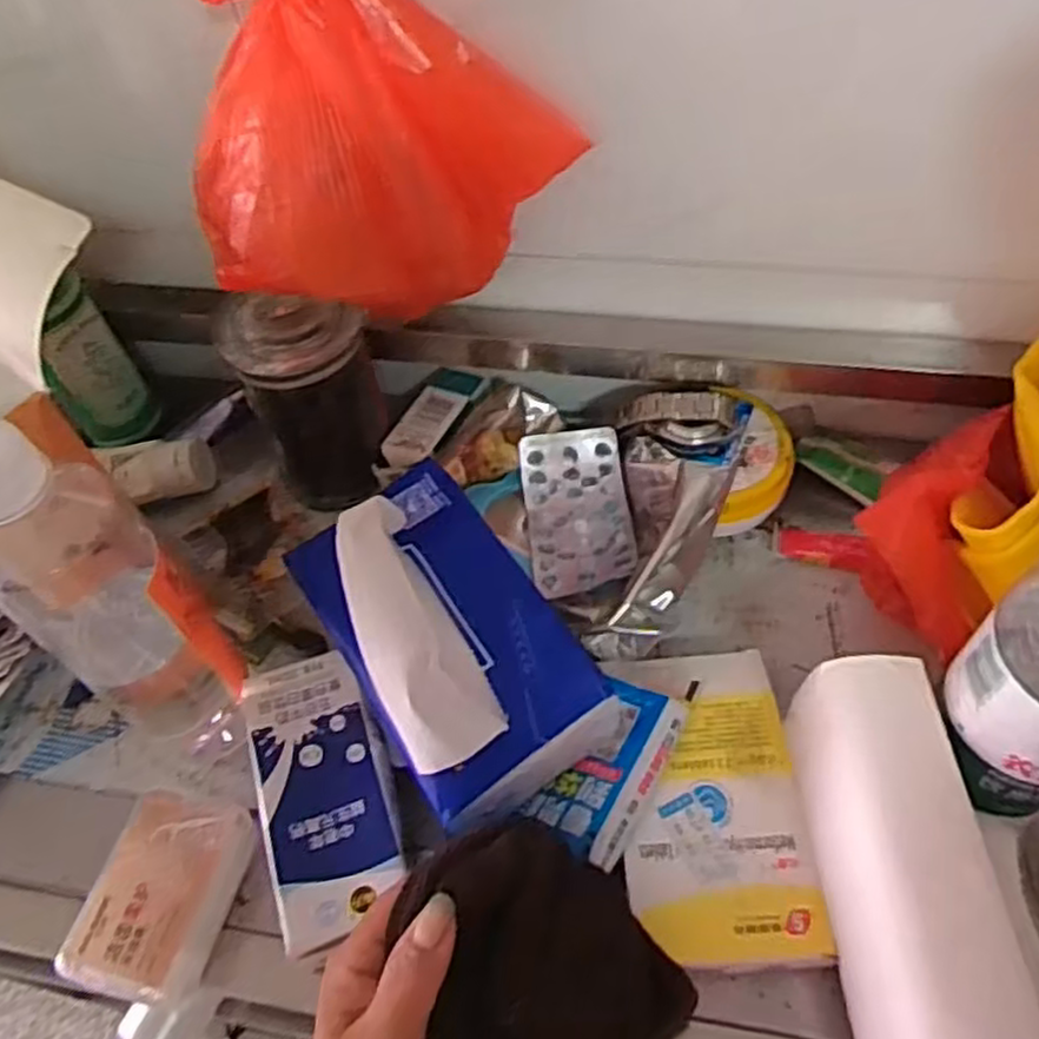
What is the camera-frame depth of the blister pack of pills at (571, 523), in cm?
49.0
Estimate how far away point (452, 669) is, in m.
0.351
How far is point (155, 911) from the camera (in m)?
0.386
